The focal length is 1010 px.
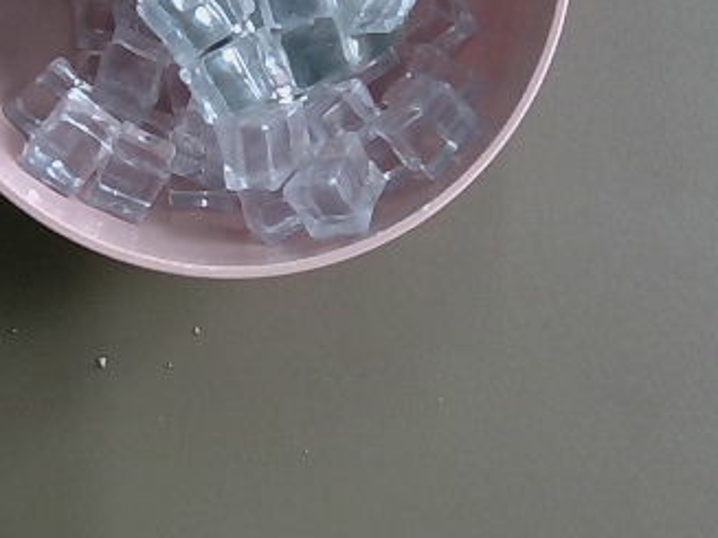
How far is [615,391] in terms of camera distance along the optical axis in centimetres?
39.9

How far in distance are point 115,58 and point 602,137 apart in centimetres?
18.9

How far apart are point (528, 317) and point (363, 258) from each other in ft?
0.221

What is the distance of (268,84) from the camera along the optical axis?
0.305 meters

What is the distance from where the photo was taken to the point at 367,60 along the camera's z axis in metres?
0.322

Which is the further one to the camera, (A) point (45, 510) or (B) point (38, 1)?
(A) point (45, 510)

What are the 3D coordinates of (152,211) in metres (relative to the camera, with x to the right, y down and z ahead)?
(-0.067, -0.019, 0.327)

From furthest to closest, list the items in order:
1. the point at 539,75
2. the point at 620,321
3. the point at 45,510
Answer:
the point at 620,321 > the point at 45,510 > the point at 539,75

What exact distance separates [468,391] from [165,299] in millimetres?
121

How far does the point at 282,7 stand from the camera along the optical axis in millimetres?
298

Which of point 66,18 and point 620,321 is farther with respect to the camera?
point 620,321

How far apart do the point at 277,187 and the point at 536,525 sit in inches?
6.94

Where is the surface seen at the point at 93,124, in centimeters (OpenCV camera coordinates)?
(-8.3, -4.5, 31.2)

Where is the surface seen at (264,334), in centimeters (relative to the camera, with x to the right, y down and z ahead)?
(-3.6, 2.5, 38.4)

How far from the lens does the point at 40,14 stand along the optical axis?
350mm

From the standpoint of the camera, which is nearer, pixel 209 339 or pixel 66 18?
pixel 66 18

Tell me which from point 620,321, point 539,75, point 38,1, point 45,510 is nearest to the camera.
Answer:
point 539,75

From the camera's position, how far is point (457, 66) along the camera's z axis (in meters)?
0.332

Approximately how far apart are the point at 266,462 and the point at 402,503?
5.4cm

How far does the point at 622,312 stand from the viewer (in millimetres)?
400

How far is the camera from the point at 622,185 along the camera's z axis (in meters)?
0.400

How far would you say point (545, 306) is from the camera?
0.397 metres

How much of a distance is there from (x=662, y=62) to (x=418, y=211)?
0.160 m
